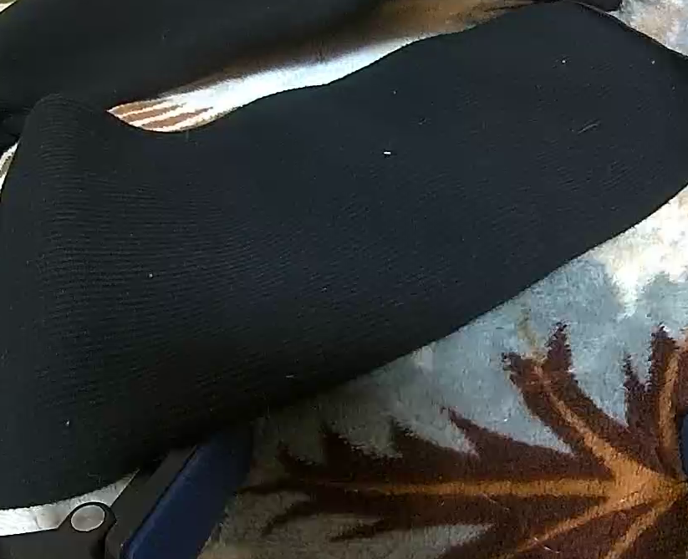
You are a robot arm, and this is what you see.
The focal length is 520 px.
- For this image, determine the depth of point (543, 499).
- 0.092 m
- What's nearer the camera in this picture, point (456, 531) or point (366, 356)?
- point (456, 531)
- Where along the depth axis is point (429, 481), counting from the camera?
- 0.098 m
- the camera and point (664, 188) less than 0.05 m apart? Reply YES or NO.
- NO
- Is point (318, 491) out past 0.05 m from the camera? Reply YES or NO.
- YES
